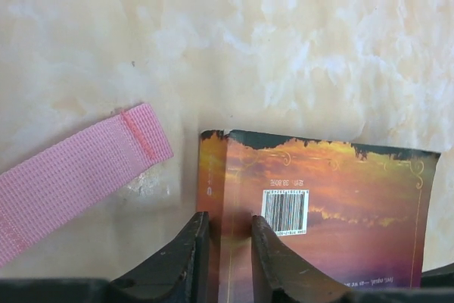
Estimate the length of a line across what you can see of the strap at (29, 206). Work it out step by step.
Actual size: about 2.7 cm
Endpoints: (6, 171), (47, 234)
Apparent size = sqrt((47 - 6)^2 + (234 - 171)^2) = 75 px
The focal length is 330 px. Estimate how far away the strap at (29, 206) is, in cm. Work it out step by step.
Distance = focal length * actual size / apparent size = 330 * 2.7 / 75 = 11.9 cm
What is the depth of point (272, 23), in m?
0.178
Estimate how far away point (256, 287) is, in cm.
13.6
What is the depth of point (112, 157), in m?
0.137
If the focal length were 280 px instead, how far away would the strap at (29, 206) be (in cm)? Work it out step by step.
Distance = focal length * actual size / apparent size = 280 * 2.7 / 75 = 10.1 cm
